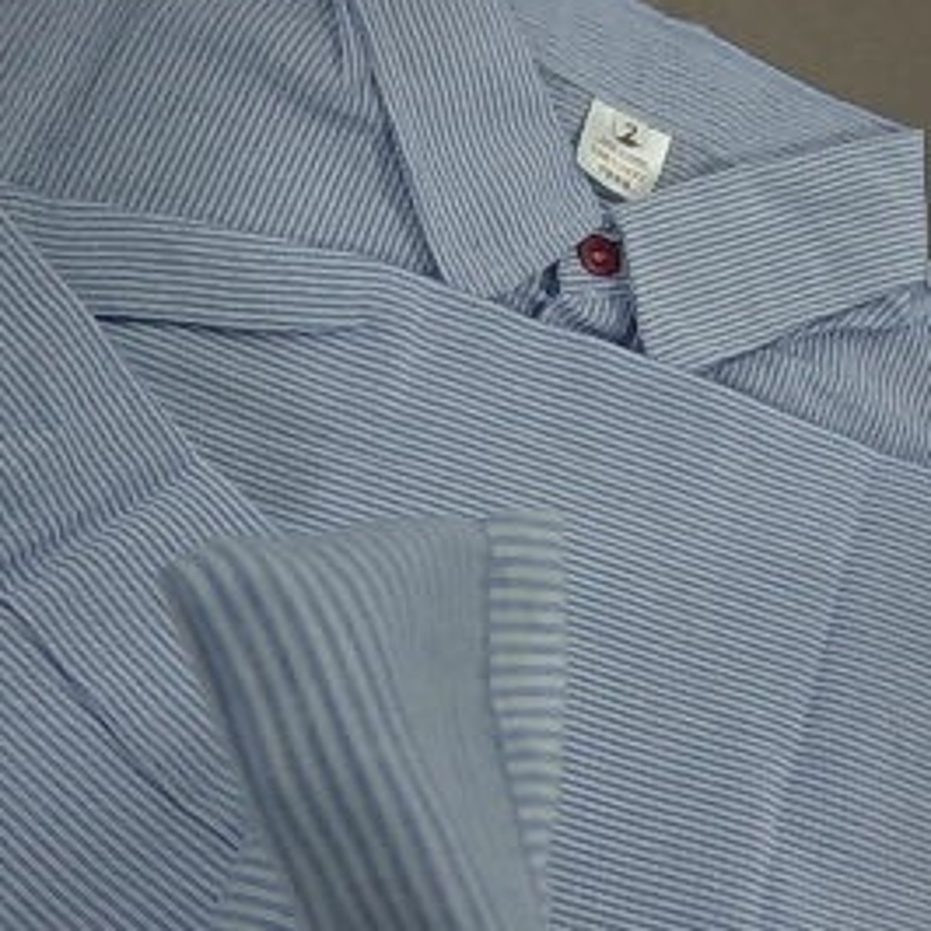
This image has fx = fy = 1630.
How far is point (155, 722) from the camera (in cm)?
37.8
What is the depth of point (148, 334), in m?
0.403
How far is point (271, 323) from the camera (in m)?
0.409
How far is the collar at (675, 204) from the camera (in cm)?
46.5
